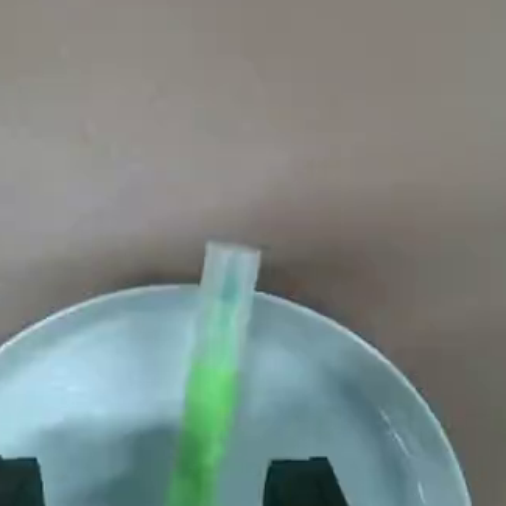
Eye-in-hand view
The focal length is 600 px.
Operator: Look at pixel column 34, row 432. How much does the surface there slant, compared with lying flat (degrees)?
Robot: 5
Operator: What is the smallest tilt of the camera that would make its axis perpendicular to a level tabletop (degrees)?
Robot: 8
